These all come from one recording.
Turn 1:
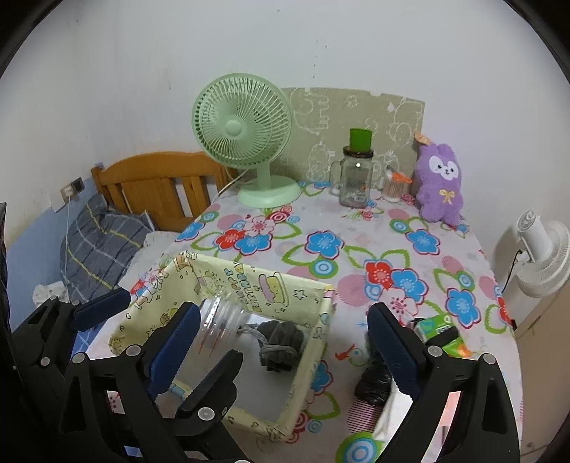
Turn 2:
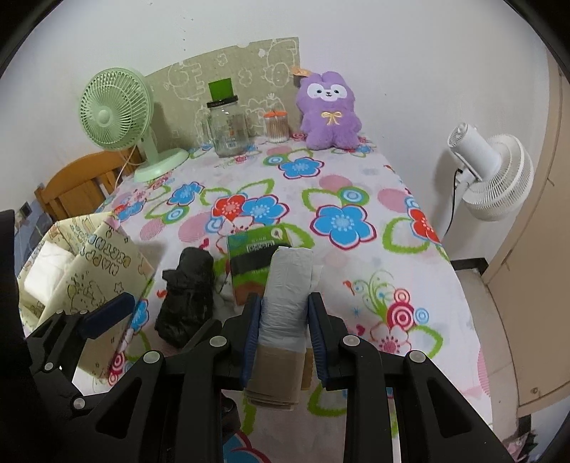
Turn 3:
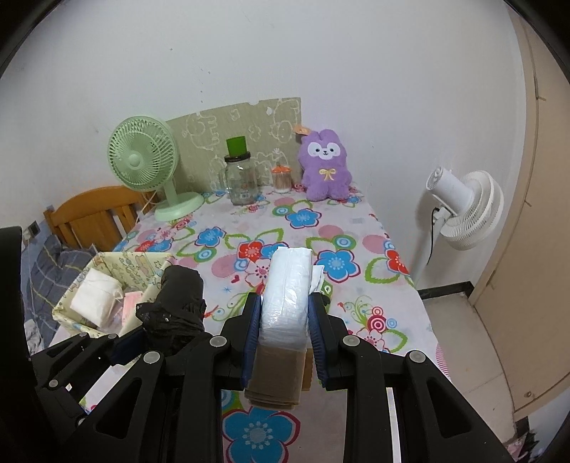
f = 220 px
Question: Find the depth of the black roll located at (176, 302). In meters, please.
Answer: 0.138

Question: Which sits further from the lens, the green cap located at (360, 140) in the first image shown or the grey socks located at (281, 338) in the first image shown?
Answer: green cap

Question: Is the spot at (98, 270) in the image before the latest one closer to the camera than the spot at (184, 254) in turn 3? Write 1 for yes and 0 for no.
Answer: 1

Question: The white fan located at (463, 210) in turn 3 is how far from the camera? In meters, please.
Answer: 0.510

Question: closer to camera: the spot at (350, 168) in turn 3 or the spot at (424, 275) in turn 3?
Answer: spot at (350, 168) in turn 3

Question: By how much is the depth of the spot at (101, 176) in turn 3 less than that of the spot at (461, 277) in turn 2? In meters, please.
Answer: 0.271

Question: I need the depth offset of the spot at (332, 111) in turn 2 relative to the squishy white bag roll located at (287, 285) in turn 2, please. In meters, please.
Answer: 0.278

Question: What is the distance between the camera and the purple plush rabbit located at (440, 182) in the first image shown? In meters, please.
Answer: 0.413

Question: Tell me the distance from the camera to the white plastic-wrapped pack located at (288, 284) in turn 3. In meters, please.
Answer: 0.120

